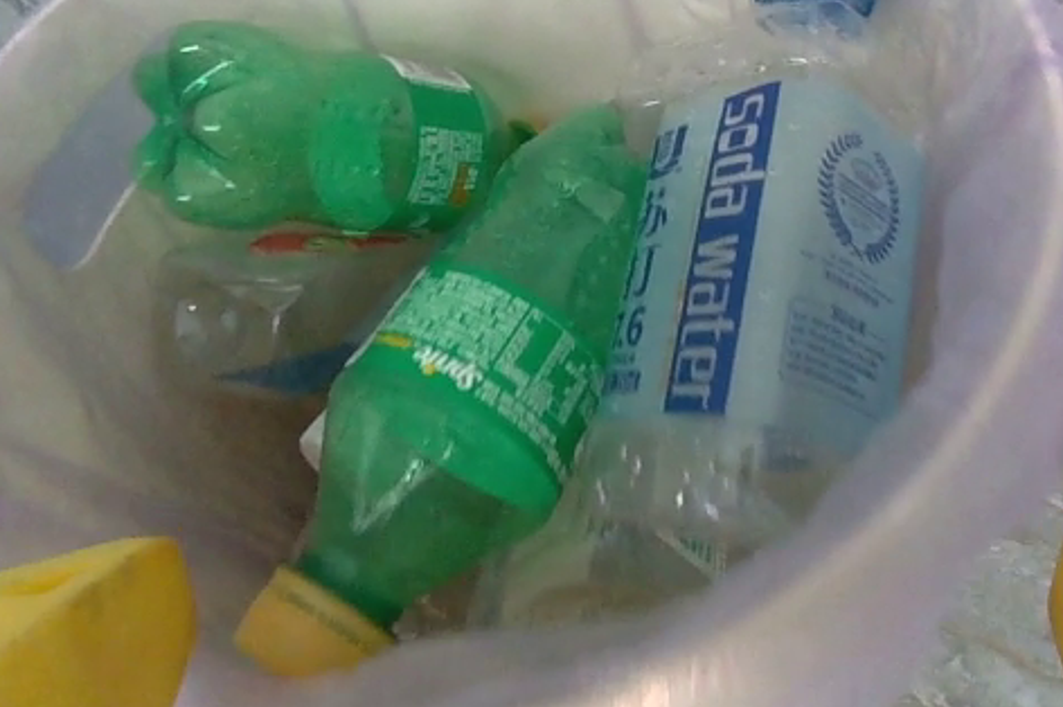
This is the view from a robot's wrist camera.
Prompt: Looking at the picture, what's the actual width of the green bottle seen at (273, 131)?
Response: 0.055 metres.

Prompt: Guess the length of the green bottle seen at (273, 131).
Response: 0.129 metres.

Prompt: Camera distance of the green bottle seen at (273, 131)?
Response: 0.250 metres.

